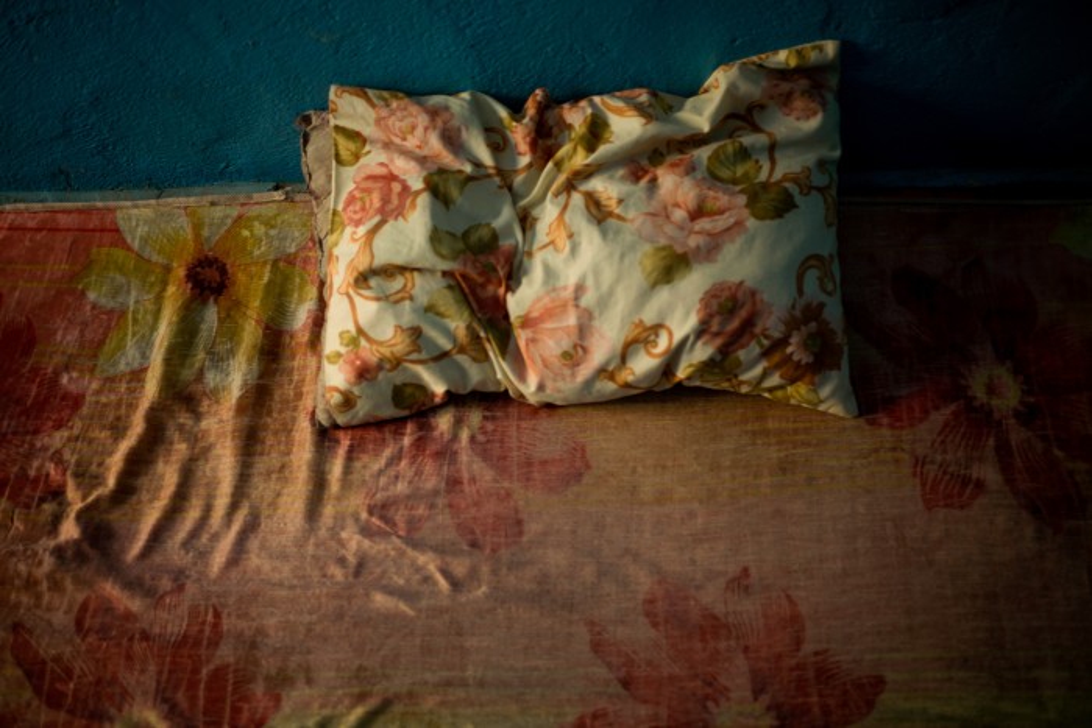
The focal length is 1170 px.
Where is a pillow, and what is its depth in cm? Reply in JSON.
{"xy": [585, 242], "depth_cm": 129.9}
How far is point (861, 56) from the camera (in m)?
1.384
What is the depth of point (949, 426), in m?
1.318
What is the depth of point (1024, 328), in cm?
137.8
